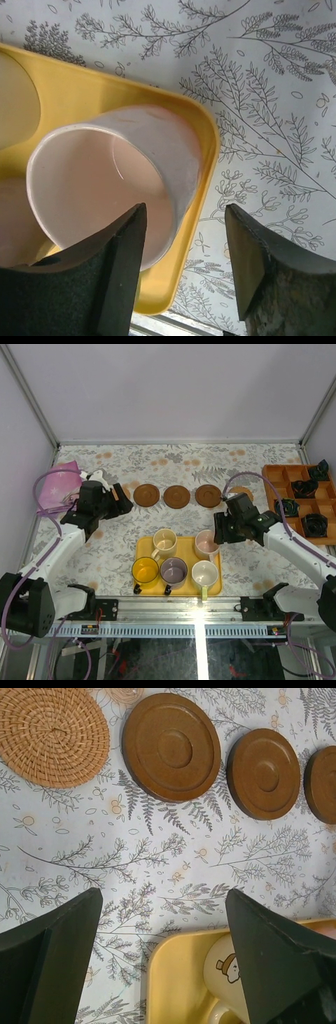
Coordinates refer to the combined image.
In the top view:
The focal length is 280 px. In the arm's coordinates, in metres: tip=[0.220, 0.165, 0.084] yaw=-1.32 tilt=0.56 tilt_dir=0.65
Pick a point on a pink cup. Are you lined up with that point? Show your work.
Pink cup: pixel (100, 185)
Going straight down, the gripper lands at: (186, 208)
Gap right in the image ≈ -0.075 m
Gap up in the image ≈ -0.009 m, ignoring height (the point only appears above the landing spot because of the viewpoint)
Image right, in the arm's axes = (cos(yaw), sin(yaw)) = (cos(-1.32), sin(-1.32)) = (0.248, -0.969)
Image up, in the arm's axes = (-sin(yaw), cos(yaw)) = (0.969, 0.248)
Move = gap right × image right + gap up × image up = -0.075 × (0.248, -0.969) + (-0.009) × (0.969, 0.248) = (-0.027, 0.070) m
New position = tip + move = (0.220, 0.165) + (-0.027, 0.070) = (0.193, 0.235) m
Length of the move = √((-0.027)² + 0.070²) = 0.075 m
Lined up (within 0.02 m)? 0.075 ≥ 0.02, so no
